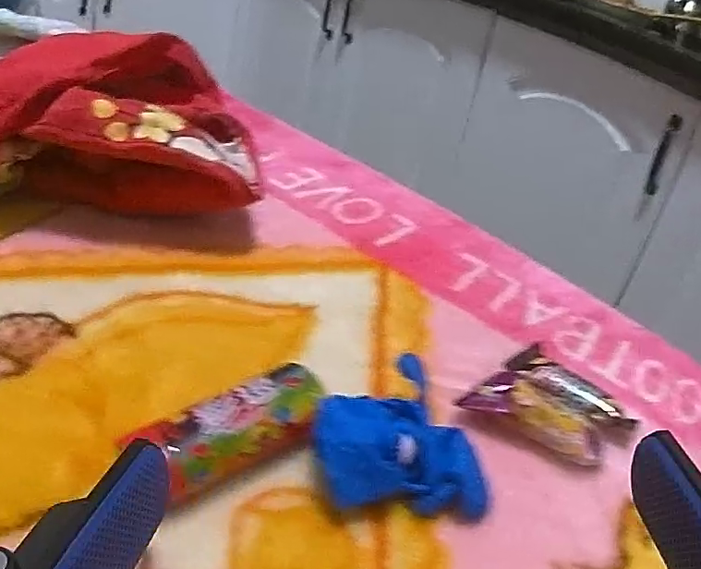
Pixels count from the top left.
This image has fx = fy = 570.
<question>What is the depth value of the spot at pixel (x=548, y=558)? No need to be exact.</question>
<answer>9 inches</answer>
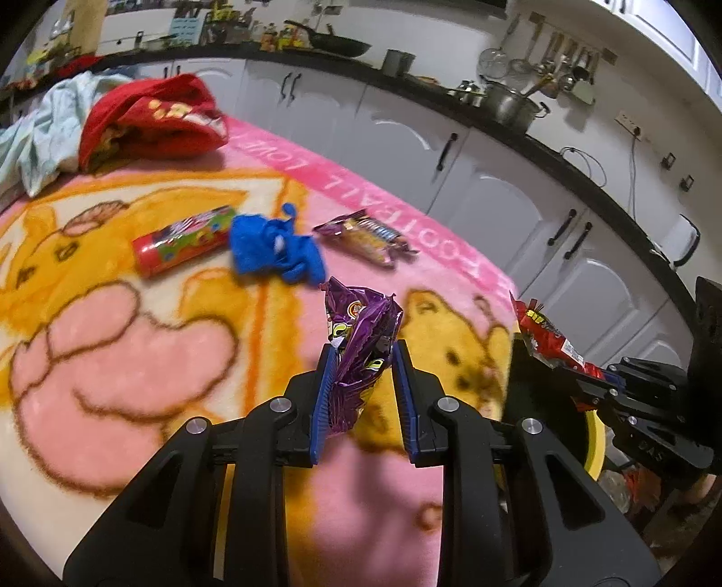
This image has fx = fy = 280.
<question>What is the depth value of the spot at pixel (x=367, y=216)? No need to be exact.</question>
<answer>12 inches</answer>
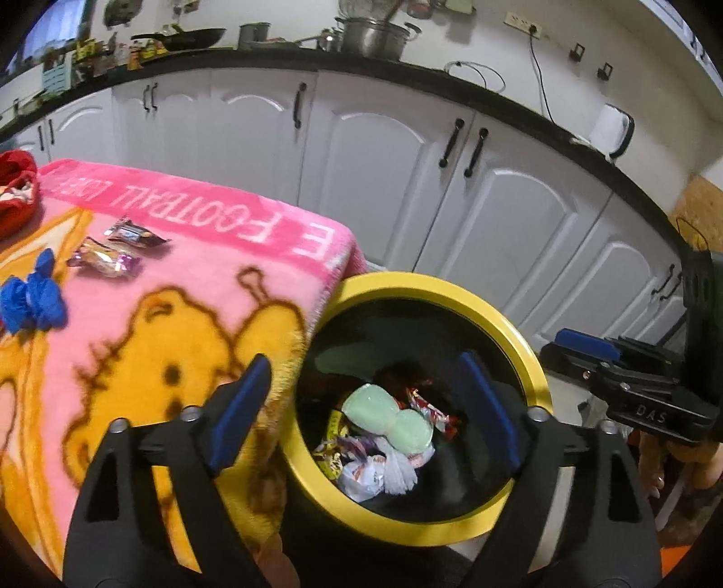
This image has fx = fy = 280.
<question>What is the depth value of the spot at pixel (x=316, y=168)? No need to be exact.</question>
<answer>28 inches</answer>
